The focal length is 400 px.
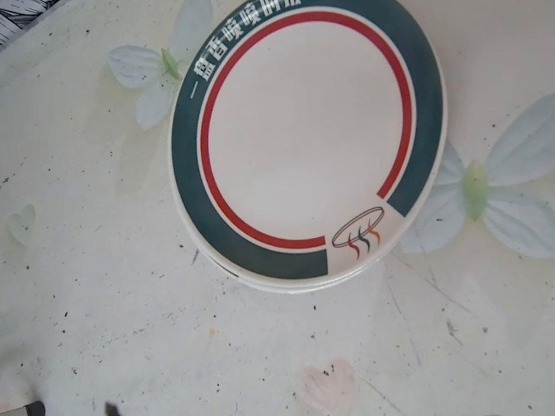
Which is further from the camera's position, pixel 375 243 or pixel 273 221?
pixel 273 221

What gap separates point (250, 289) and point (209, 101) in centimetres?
12.5

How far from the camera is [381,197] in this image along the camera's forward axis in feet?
0.74

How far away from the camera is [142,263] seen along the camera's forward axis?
307mm

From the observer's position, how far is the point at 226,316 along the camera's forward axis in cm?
27.2

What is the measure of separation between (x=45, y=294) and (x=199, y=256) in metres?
0.15

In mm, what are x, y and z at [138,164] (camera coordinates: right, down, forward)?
(-109, -31, 322)

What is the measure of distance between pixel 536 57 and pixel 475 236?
101 millimetres

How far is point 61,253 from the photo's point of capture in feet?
1.12

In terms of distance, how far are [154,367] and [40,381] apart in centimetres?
11.2

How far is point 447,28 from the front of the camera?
0.24 metres

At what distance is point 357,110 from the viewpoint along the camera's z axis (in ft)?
0.81

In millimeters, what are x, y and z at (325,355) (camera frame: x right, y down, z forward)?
(30, 85, 242)

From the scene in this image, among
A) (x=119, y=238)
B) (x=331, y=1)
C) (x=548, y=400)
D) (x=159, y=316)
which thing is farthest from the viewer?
(x=119, y=238)

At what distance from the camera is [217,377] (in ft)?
0.88

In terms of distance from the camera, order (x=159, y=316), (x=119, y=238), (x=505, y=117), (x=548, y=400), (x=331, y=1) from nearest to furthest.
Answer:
(x=548, y=400)
(x=505, y=117)
(x=331, y=1)
(x=159, y=316)
(x=119, y=238)

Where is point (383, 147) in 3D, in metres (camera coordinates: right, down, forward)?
(0.064, -0.033, 0.234)

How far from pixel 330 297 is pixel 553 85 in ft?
0.56

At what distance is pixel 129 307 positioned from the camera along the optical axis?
12.03 inches

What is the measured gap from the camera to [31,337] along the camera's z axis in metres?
0.34

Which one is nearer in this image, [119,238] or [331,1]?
[331,1]

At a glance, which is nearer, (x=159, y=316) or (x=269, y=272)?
(x=269, y=272)

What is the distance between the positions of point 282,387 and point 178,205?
0.13 metres
